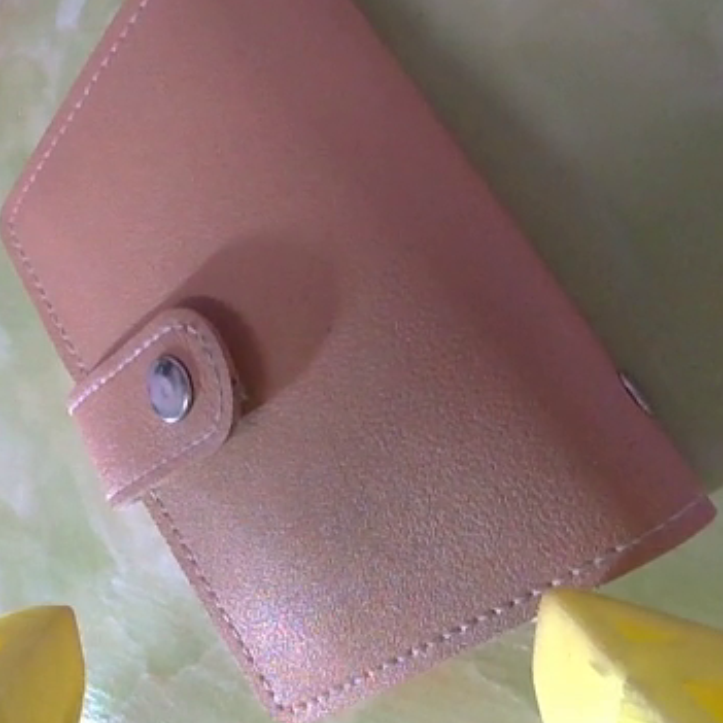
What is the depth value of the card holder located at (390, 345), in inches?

That's 4.0 inches.

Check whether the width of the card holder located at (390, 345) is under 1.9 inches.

no

